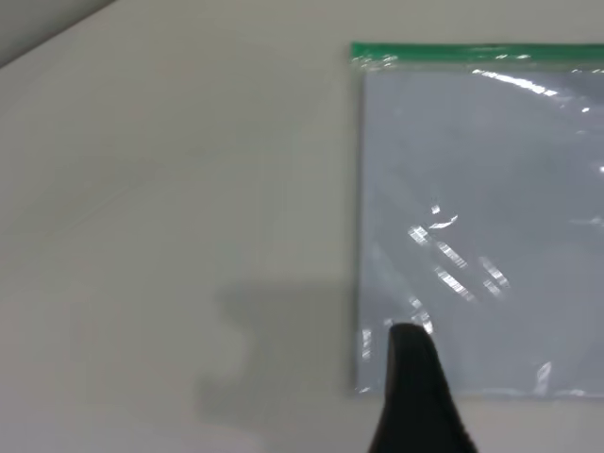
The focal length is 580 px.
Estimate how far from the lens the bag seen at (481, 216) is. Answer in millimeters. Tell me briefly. About 390 millimeters from the camera.
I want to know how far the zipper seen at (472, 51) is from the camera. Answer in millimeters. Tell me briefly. 403 millimeters from the camera.
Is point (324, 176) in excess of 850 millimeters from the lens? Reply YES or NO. NO
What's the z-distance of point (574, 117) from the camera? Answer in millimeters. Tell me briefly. Depth: 392 millimeters.
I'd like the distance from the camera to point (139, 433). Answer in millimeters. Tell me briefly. Around 376 millimeters.
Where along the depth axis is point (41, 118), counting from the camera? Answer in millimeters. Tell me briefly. Roughly 413 millimeters.
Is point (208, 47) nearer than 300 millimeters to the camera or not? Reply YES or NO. NO
